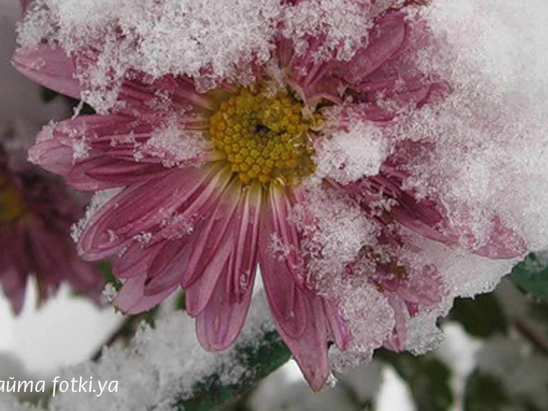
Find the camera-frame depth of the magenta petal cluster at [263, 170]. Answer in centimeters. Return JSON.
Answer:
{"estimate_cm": 21.2}
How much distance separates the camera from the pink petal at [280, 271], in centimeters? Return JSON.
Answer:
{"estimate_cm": 19.7}
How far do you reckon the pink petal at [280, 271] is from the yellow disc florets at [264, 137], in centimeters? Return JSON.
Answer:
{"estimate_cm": 2.1}
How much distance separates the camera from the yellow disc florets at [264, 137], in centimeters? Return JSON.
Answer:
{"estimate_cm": 20.9}
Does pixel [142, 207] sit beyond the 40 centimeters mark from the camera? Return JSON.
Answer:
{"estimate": false}
